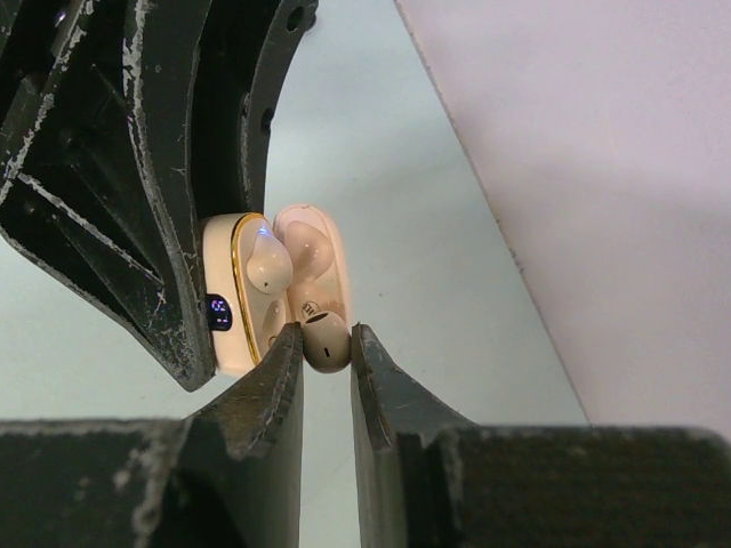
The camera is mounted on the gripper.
### How wide does the pale earbud at (267,265) measure?
1.3 centimeters or so.

### What distance is the pale earbud at (267,265) from the camera at?
Estimated at 14.1 centimeters.

